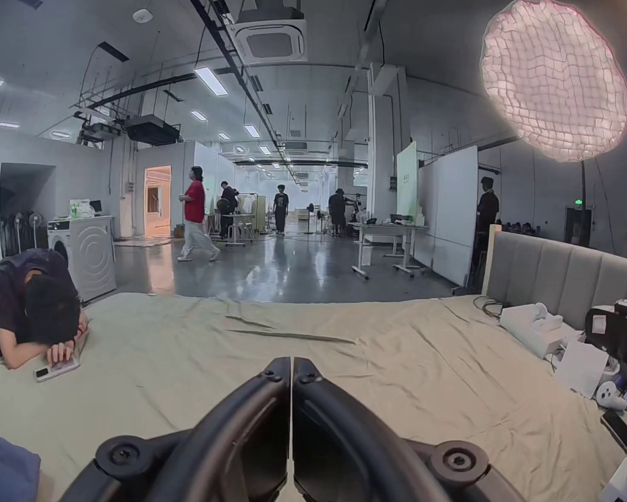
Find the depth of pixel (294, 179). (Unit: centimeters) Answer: 704.0 centimeters.
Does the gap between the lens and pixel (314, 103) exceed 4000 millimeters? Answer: yes
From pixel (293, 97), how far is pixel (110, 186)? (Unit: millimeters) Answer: I get 6253 millimeters.
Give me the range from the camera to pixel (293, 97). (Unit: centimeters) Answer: I'd say 644.7 centimeters.
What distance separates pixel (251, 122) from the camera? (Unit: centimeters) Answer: It's about 688.8 centimeters away.
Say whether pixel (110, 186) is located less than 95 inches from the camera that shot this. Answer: no
